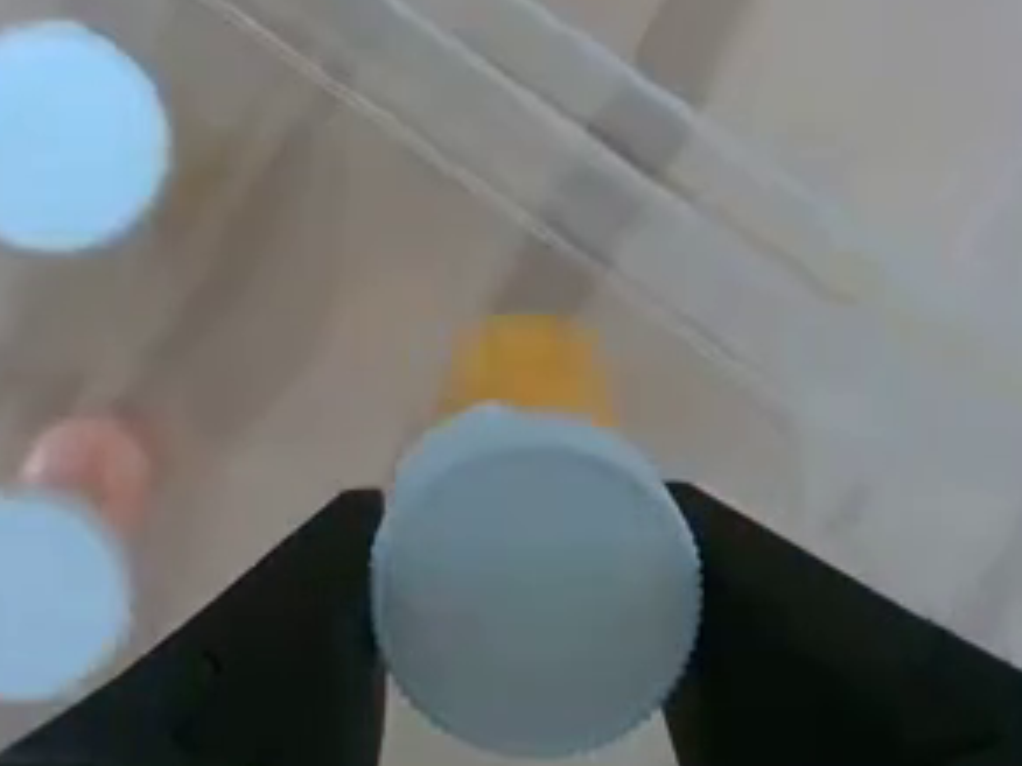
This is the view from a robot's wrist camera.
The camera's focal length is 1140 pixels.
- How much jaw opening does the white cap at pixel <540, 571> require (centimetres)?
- It measures about 2.5 cm.
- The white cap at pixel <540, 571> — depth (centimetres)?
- I'd say 8.5 cm.
